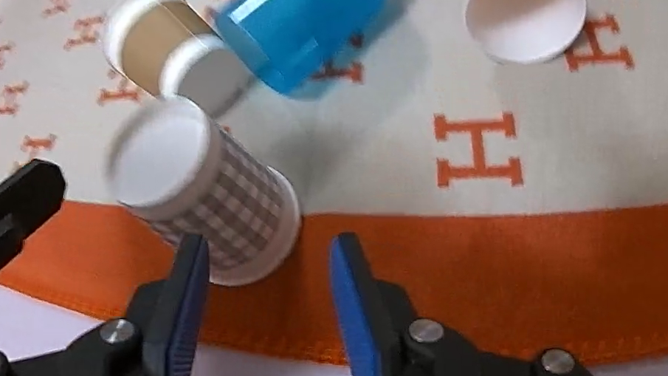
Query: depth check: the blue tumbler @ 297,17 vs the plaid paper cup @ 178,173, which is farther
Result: The blue tumbler.
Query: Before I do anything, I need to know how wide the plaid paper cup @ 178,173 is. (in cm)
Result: About 5.4cm.
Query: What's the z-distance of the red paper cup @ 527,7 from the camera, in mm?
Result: About 225mm.
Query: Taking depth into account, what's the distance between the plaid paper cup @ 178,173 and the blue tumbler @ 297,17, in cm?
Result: About 12.3cm.
